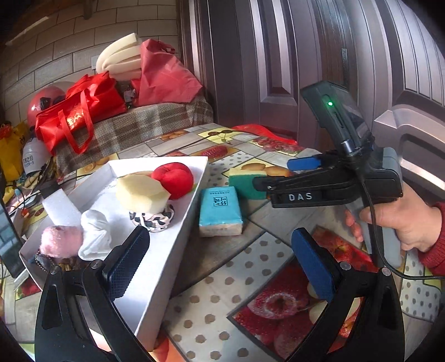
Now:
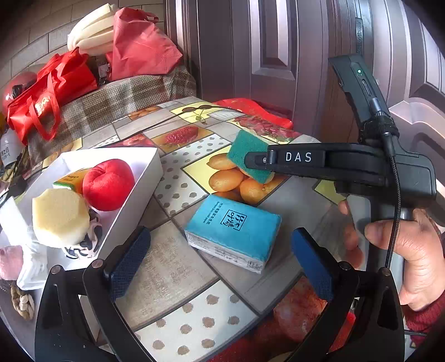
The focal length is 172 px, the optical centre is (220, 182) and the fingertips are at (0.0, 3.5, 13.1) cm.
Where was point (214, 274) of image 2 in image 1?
[261, 229]
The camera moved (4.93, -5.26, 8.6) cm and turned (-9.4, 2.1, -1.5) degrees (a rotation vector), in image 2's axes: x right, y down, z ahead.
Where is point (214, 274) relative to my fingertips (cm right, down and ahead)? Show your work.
Same point in image 1: (261, 229)
Lens distortion: too large to triangulate
Depth by eye ≈ 13.1 cm
Right of the camera ≈ -0.6 cm
Down from the camera ≈ 7.9 cm
Offset = (right, down, depth) − fingertips = (-0.6, 7.9, 13.1) − (0.0, 3.5, 13.1) = (-0.6, 4.4, 0.0) cm
Between the fingers? no
